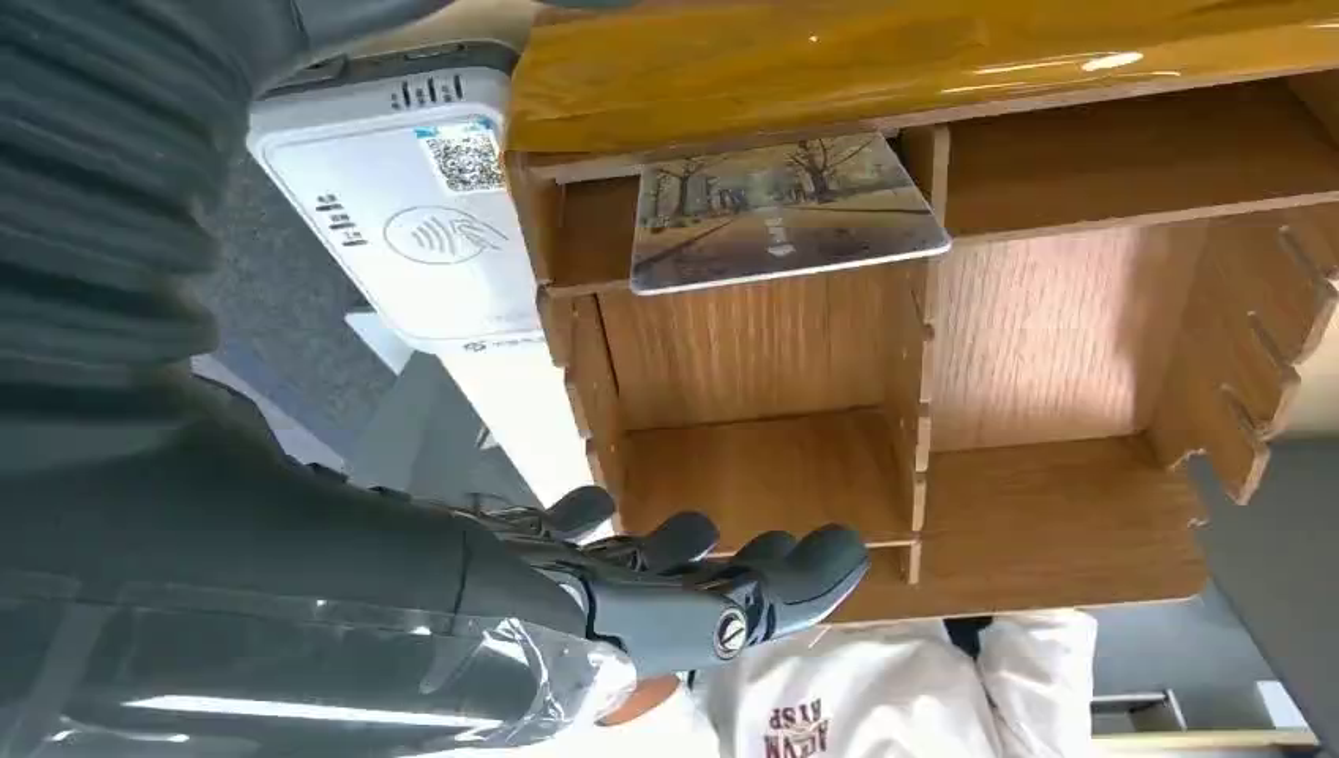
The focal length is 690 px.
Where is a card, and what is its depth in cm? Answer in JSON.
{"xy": [782, 209], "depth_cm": 12.8}
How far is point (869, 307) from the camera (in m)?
0.224
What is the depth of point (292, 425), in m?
1.916
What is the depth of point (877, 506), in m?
0.230
